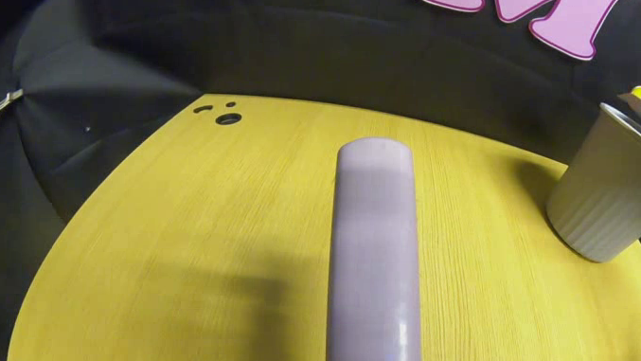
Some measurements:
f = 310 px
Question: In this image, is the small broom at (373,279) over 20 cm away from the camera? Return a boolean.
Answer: False

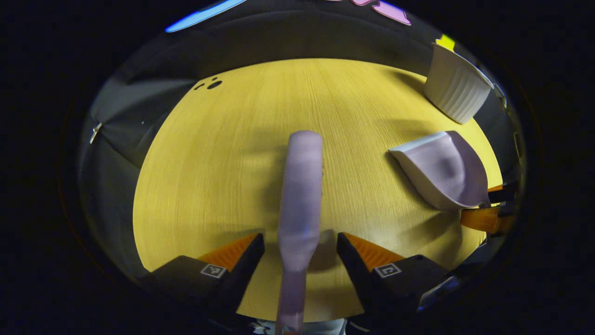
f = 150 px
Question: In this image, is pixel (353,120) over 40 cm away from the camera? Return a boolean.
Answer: False

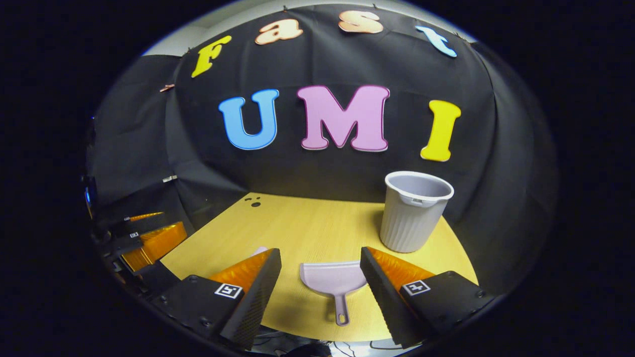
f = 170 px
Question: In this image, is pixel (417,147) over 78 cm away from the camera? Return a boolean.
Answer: False

